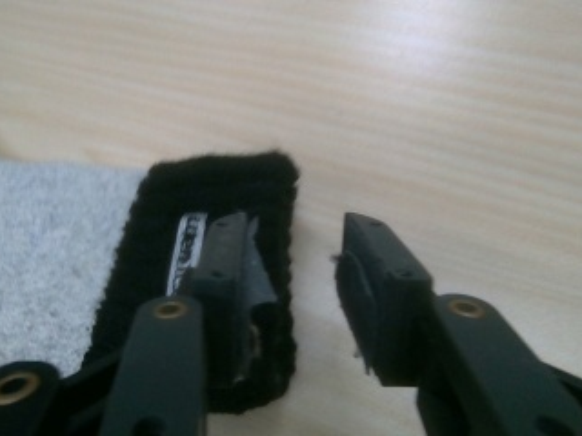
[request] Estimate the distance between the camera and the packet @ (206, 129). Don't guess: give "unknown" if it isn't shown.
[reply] unknown
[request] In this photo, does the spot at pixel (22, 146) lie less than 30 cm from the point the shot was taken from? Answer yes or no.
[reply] yes
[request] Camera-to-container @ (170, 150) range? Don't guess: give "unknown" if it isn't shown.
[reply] unknown
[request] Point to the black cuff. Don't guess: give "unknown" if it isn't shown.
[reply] (220, 198)
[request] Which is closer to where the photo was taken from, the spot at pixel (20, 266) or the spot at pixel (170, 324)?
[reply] The spot at pixel (170, 324) is closer to the camera.
